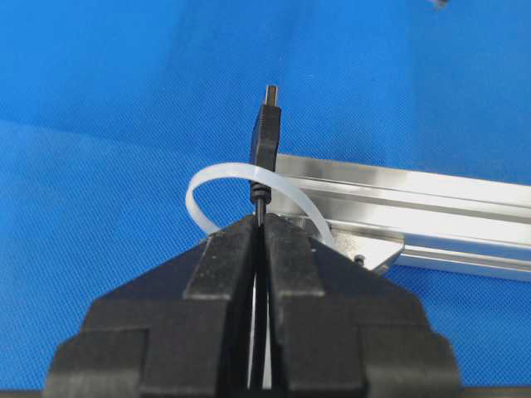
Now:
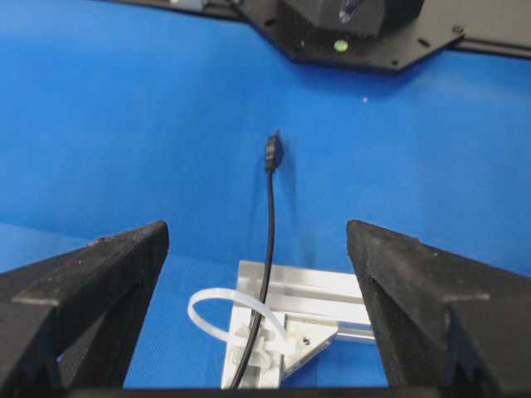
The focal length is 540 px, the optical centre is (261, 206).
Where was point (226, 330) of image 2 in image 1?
hidden
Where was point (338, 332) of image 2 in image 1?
[402, 252]
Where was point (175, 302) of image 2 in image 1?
[175, 211]
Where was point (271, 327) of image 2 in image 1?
hidden
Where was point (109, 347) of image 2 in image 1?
on the gripper
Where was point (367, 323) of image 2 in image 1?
[450, 238]
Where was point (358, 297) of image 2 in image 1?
[436, 202]
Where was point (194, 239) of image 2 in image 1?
[202, 131]
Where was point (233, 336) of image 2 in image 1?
hidden
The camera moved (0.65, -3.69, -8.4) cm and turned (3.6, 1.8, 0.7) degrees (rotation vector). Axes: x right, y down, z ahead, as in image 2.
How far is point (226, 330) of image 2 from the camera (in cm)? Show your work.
In image 1: hidden, so can't triangulate
Estimated depth: about 29.2 cm
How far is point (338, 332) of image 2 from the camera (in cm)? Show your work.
In image 1: (402, 252)
Lens distortion: small
Without the rotation = (402, 252) rotated by (-3.6, -1.8, -0.7) degrees = (386, 284)
Disparity in x = 386 - 338 = 48 px
Pixels from centre = 386 - 261 = 125 px
Depth = (focal length * move right - pixels from centre * move ahead) / disparity = (540 * 0.65 - 125 * (-8.4)) / 48 = (351 - (-1050)) / 48 = 1401 / 48 = 29.2 cm
